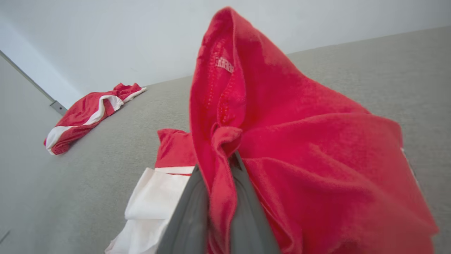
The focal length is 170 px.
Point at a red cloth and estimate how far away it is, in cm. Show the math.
Position in the image: (99, 104)
Edge pixels: (45, 146), (124, 85)
Size in pixels = √((124 - 45)² + (146 - 85)²) = 100 px
Physical size ≈ 26.3 cm
Distance = focal length · physical size / size in pixels = 170 · 26.3 / 100 = 44.7 cm
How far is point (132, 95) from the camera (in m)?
0.494
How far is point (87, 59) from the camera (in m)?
0.807
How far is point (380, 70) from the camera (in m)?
0.221
